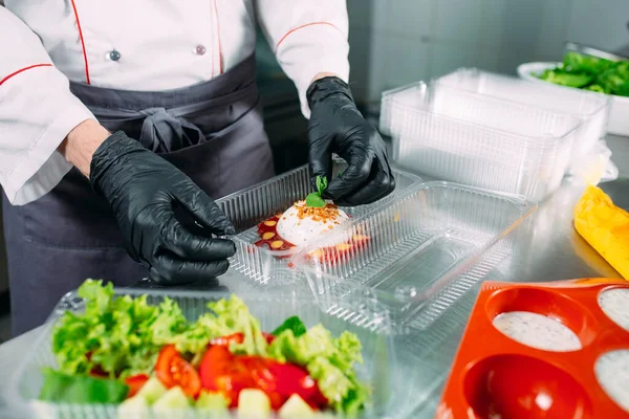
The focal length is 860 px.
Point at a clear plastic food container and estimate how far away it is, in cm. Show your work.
Position in the image: (416, 249)
Edge pixels: (311, 287), (536, 207)
Span in pixels = sqrt((536 - 311)**2 + (287 - 207)**2) = 239 px
Physical span ~ 21.6 cm
Depth = focal length * physical span / span in pixels = 860 * 21.6 / 239 = 77.7 cm
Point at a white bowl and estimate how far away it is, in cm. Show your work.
Position in the image: (616, 102)
Edge pixels: (521, 64), (628, 122)
Span in pixels = sqrt((628 - 521)**2 + (122 - 64)**2) = 122 px
Physical span ~ 15.4 cm
Depth = focal length * physical span / span in pixels = 860 * 15.4 / 122 = 108.6 cm
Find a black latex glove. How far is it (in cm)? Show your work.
Position in the image: (155, 213)
Edge pixels: (101, 145), (215, 276)
Span in pixels = sqrt((215 - 101)**2 + (276 - 145)**2) = 174 px
Physical span ~ 14.1 cm
Depth = focal length * physical span / span in pixels = 860 * 14.1 / 174 = 69.7 cm
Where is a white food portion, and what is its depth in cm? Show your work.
Position in the image: (537, 331)
Edge pixels: (494, 317), (581, 345)
Span in pixels = sqrt((581 - 494)**2 + (345 - 317)**2) = 91 px
Physical span ~ 6.8 cm
Depth = focal length * physical span / span in pixels = 860 * 6.8 / 91 = 64.3 cm
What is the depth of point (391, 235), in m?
0.81
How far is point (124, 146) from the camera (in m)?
0.73
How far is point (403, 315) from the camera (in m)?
0.67
